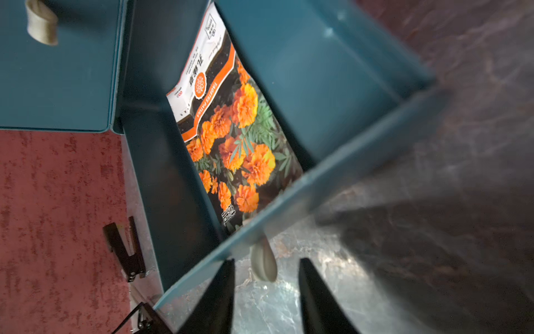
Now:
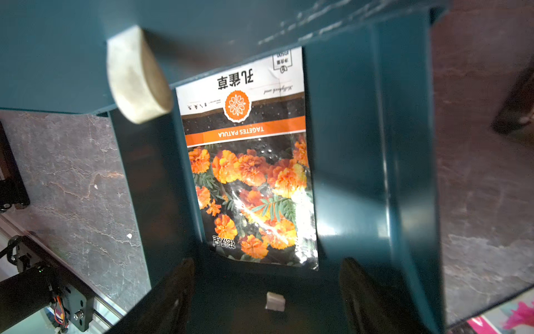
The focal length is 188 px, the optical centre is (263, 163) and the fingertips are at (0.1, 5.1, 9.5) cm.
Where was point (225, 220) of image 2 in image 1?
[222, 188]
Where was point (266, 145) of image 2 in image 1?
[222, 94]
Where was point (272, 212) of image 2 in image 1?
[246, 147]
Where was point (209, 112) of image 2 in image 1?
[191, 107]
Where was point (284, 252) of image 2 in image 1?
[270, 182]
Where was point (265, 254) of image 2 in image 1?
[257, 200]
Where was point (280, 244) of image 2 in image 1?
[263, 176]
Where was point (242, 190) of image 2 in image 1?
[220, 146]
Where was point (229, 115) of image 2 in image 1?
[198, 96]
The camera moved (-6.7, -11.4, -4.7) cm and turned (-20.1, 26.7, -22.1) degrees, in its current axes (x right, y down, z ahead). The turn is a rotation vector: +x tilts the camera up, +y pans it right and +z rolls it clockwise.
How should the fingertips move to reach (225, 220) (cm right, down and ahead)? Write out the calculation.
Same point in image 1: (222, 188)
Lens distortion: small
With the camera's turn undone = (222, 188) rotated by (20.1, -26.7, 22.1) degrees = (114, 76)
Shift in y = 76 - 220 = -144 px
Pixels from centre = 76 - 163 = -87 px
Depth = (focal length · move down - pixels from centre · move ahead) / shift = (188 · (-11.4) - (-87) · (-4.7)) / (-144) = (-2143.2 - 408.9) / (-144) = -2552.1 / (-144) = 17.7 cm
Right of the camera ≈ -3.6 cm
Down from the camera ≈ 5.0 cm
From the fingertips = (right, down, depth) - fingertips = (-3.6, 5.0, 17.7) - (0.1, 5.1, 9.5) = (-3.7, -0.1, 8.2) cm
If I closed now, would that point be between the fingertips? no
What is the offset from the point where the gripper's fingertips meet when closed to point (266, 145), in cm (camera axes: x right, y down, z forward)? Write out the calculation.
Same point in image 1: (222, 94)
Lens distortion: small
With the camera's turn undone = (222, 94) rotated by (20.1, -26.7, 22.1) degrees = (150, -68)
Shift in y = -68 - 145 = -213 px
Pixels from centre = -68 - 163 = -231 px
Depth = (focal length · move down - pixels from centre · move ahead) / shift = (188 · (-11.4) - (-231) · (-4.7)) / (-213) = (-2143.2 - 1085.7) / (-213) = -3228.9 / (-213) = 15.2 cm
Right of the camera ≈ 0.2 cm
Down from the camera ≈ -1.3 cm
From the fingertips = (right, down, depth) - fingertips = (0.2, -1.3, 15.2) - (0.1, 5.1, 9.5) = (0.1, -6.4, 5.7) cm
If I closed now, would that point be between the fingertips? no
